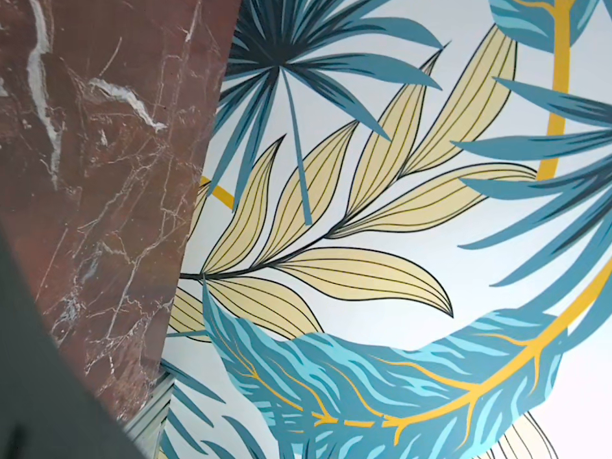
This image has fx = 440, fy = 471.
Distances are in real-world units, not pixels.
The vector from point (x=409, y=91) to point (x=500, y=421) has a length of 38.7 centimeters.
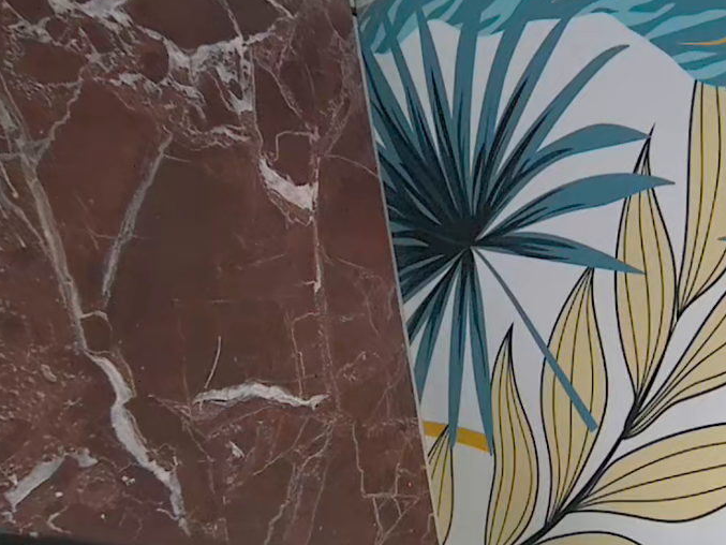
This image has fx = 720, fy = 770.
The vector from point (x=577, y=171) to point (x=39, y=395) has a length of 46.2 centimeters.
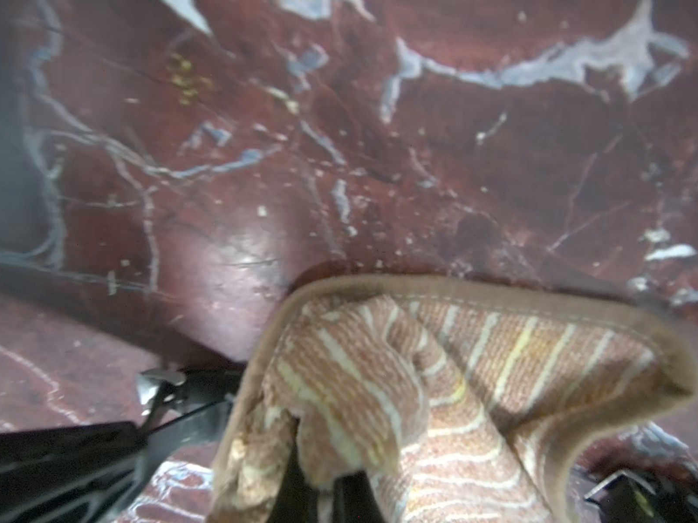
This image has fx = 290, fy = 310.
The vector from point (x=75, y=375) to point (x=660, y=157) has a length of 20.2 centimeters.
